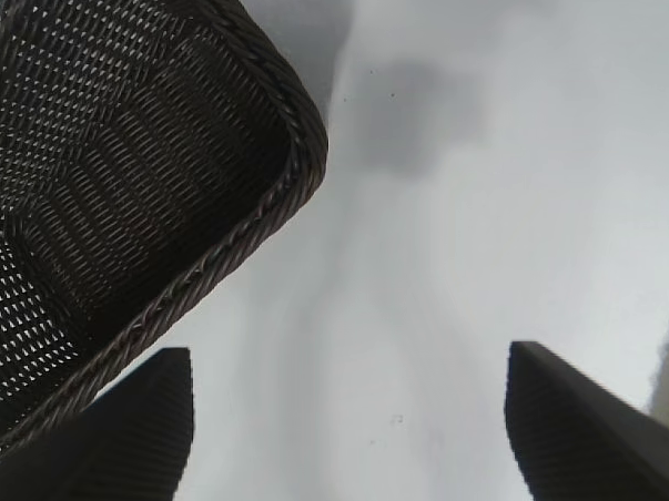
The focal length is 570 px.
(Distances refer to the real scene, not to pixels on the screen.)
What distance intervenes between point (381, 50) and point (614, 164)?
0.138m

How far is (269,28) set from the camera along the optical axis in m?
0.340

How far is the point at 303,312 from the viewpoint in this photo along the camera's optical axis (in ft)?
1.089

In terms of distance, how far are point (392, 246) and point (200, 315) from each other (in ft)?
0.417

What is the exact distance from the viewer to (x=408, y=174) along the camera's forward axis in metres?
0.314

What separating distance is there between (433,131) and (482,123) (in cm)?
2.6

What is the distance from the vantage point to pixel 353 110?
324 millimetres

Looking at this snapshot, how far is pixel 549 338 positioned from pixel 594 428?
0.219m

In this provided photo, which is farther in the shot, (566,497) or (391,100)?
(391,100)

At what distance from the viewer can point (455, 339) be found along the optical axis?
0.307 metres

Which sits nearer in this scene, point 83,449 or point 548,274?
point 83,449

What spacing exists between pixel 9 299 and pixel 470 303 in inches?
10.71

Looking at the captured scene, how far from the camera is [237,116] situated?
34.2 cm

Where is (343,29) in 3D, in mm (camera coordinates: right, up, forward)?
(5, 127, 327)

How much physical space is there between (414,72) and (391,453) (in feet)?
0.693

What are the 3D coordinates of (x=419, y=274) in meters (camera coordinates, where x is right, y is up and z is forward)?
(0.047, -0.013, 0.312)

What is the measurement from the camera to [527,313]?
0.296 m

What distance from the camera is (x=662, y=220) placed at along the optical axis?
27.7 cm

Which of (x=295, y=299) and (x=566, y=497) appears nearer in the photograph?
(x=566, y=497)

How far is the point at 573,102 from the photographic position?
0.950ft

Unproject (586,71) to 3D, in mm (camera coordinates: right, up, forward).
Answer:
(127, 91, 288)
